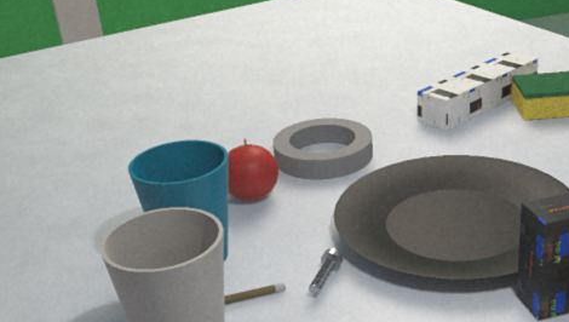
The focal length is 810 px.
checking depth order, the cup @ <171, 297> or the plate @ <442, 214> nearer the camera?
cup

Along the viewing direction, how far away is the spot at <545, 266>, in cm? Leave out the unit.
61.2

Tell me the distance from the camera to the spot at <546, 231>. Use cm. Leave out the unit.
59.7

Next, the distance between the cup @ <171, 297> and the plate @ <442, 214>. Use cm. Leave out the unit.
32.8

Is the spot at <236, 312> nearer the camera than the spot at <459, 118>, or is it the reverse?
spot at <236, 312>

